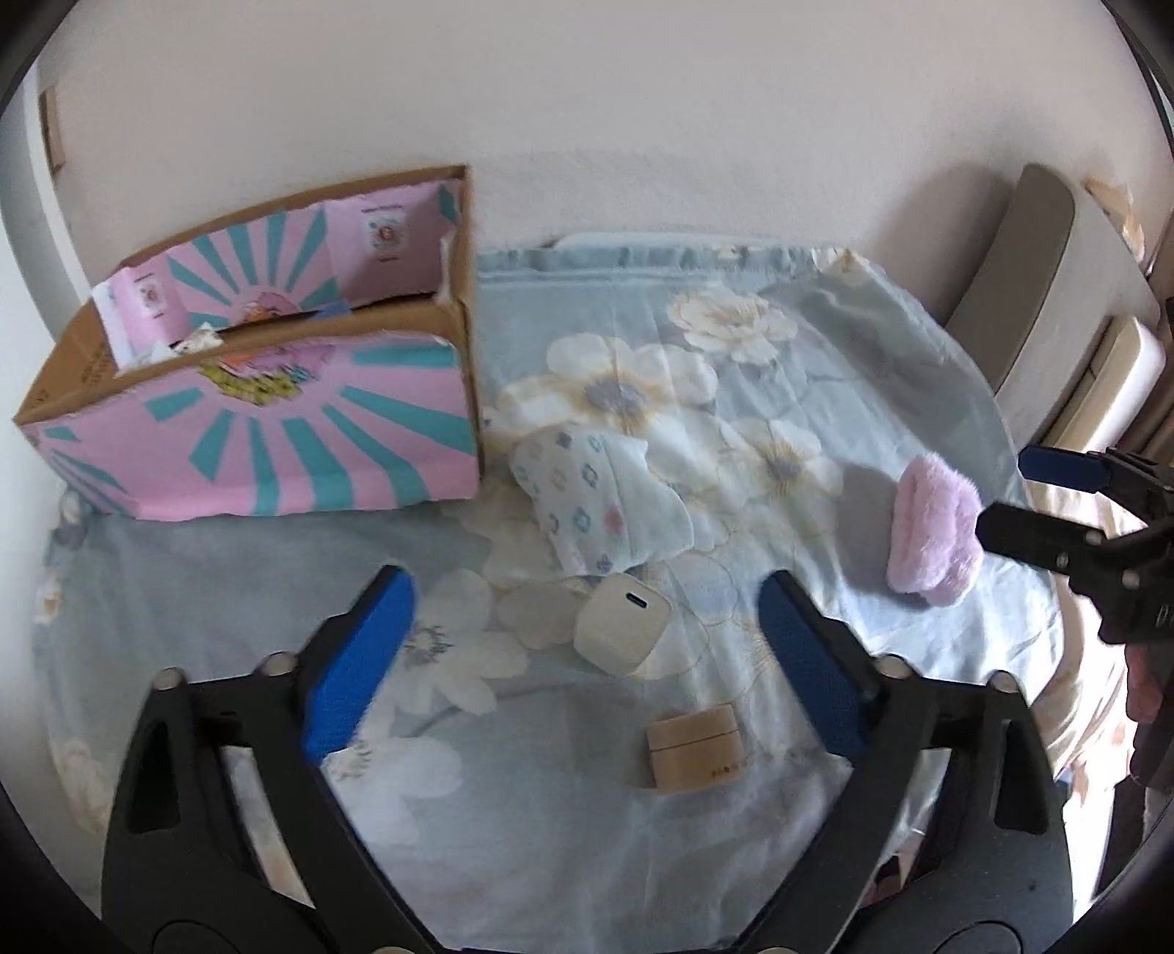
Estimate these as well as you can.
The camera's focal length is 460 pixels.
which farther the cardboard box at pixel [257, 439] or the small tan box at pixel [694, 745]: the cardboard box
required jaw opening for the folded patterned cloth: 2 inches
the fluffy pink roll/the white charger cube closer to camera: the white charger cube
